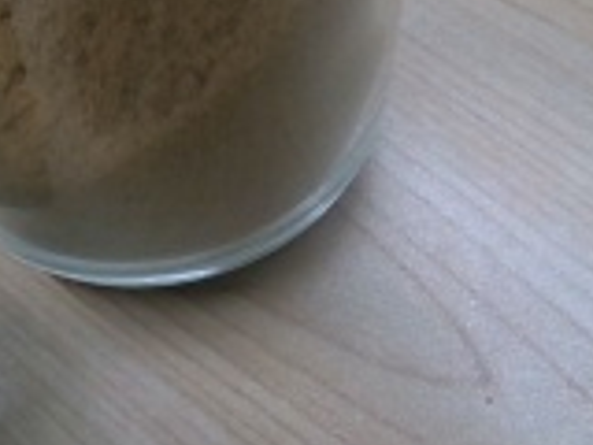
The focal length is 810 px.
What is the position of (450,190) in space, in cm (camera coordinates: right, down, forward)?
(2.7, -0.5, 14.1)

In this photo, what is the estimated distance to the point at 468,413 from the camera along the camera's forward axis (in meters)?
0.123

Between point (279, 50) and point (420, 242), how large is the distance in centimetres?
5.6

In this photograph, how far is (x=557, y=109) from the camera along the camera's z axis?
149 millimetres

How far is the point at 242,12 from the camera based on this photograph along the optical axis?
0.277ft

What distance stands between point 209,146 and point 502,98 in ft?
0.240

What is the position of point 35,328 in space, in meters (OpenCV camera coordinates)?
(-0.042, 0.017, 0.129)

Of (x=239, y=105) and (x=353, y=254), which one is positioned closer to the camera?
(x=239, y=105)

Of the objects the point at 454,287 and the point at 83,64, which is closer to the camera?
the point at 83,64

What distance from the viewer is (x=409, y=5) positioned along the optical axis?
161 millimetres

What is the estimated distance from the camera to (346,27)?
0.097m

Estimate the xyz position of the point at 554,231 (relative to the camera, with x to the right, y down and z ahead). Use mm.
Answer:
(43, 2, 137)

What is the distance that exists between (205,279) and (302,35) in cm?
5.4

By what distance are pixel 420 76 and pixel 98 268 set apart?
72mm

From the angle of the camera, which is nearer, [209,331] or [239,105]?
[239,105]

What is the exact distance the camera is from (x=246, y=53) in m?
0.089

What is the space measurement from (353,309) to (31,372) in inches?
2.05

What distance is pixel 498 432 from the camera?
12.1 centimetres

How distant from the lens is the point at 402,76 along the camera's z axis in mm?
153

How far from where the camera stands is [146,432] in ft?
0.398

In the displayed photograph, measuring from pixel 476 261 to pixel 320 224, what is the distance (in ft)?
0.088
